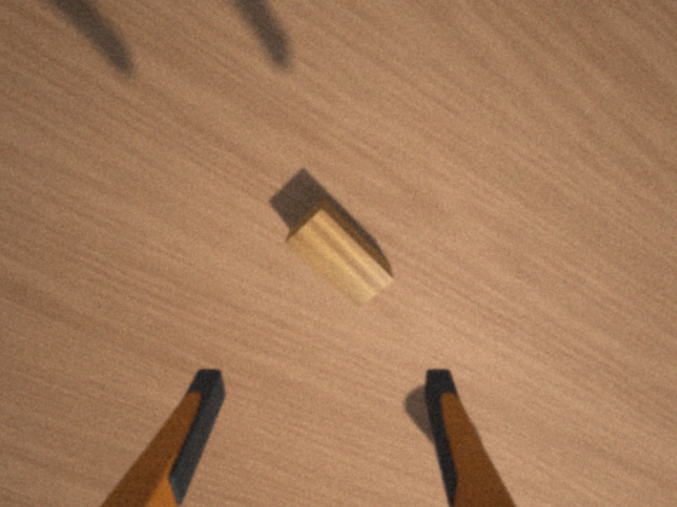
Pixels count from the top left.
The spot at <550, 373> appears at a camera distance of 264 mm.
From the lens, the block seen at <339, 254> is about 202 mm away.
The z-distance from the camera to the spot at <495, 144> is 196 mm.
Measured point to point, the spot at <495, 144> and the block seen at <339, 254> are 105 mm apart.
